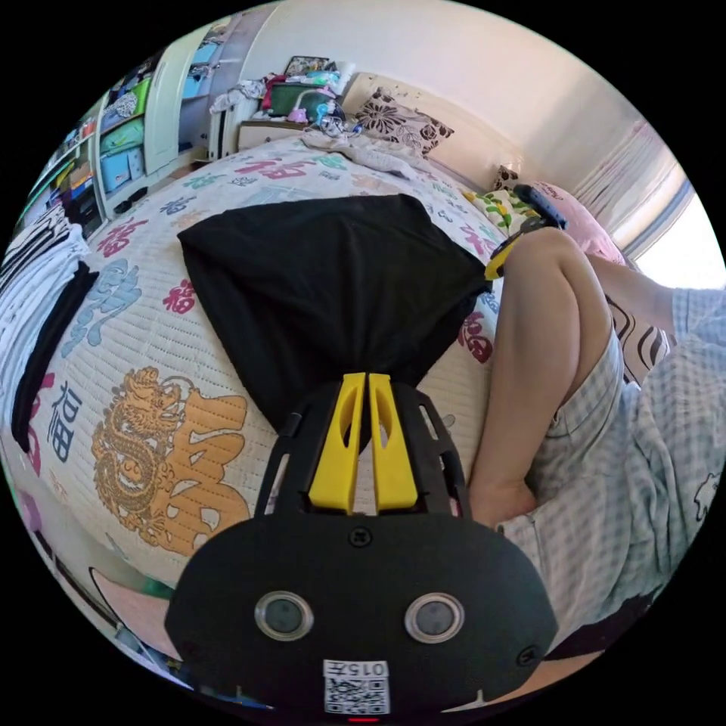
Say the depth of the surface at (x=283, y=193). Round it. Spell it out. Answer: thirty-three centimetres
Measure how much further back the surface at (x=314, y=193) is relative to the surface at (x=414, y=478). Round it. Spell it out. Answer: thirty centimetres
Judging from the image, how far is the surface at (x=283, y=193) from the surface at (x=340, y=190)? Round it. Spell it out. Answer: fifteen centimetres
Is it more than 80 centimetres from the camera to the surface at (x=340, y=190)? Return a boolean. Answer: false
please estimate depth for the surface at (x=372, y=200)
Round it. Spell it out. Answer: thirty-seven centimetres
